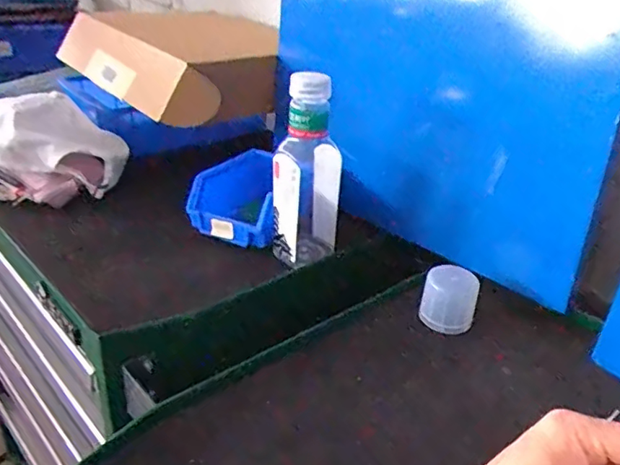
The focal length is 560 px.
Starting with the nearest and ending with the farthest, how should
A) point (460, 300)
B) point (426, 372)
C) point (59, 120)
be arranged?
point (460, 300) → point (426, 372) → point (59, 120)

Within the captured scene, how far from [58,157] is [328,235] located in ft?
1.218

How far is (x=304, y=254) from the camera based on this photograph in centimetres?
64.0

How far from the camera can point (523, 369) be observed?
1.884ft

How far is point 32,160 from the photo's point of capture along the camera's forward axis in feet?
2.500

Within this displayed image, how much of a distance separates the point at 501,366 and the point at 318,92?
0.341 meters

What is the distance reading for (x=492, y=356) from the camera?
576 mm

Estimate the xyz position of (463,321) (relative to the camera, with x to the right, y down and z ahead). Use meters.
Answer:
(0.146, 0.085, 0.521)

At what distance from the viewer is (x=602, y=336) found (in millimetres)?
481

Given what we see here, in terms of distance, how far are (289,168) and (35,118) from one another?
38.3 centimetres

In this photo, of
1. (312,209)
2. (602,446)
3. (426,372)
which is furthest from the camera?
(312,209)

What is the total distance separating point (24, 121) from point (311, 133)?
1.342ft

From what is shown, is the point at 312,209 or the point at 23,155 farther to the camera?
the point at 23,155

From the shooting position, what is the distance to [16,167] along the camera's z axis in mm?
801

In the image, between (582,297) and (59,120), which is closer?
(582,297)

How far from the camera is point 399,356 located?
1.859 feet

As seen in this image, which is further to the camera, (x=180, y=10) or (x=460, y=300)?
(x=180, y=10)

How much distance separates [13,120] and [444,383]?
63.8 cm

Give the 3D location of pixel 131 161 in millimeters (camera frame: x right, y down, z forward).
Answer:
(-247, -99, 787)

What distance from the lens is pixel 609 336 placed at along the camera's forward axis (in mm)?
480

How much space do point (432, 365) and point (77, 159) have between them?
52.6 centimetres

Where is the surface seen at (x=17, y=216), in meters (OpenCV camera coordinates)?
(-0.408, -0.023, 0.802)

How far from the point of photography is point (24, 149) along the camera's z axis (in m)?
0.770
